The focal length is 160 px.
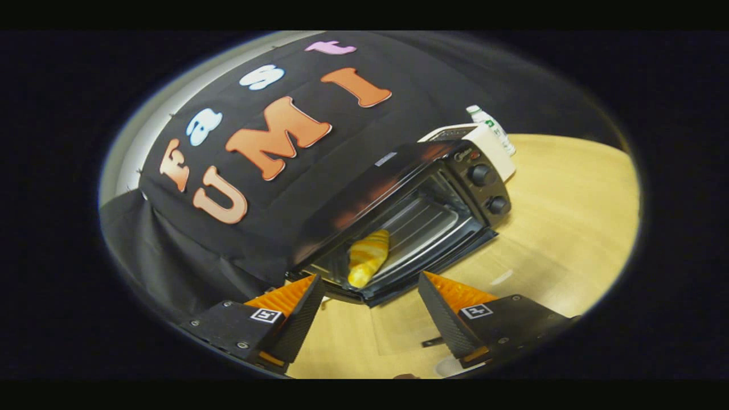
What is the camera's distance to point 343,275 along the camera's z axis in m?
0.278

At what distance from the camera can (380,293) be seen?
0.249m

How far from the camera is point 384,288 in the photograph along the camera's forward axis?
250 millimetres

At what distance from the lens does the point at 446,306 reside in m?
0.069

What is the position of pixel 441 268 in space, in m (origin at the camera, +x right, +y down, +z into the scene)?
(0.160, 0.083, 0.201)

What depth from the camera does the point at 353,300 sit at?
255mm

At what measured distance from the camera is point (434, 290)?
0.093 meters

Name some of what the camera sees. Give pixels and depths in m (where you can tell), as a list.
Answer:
- door (443, 259): 0.203 m
- croissant (369, 257)
- oven (399, 193)

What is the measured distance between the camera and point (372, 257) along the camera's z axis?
0.271 meters

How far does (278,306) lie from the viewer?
0.270ft
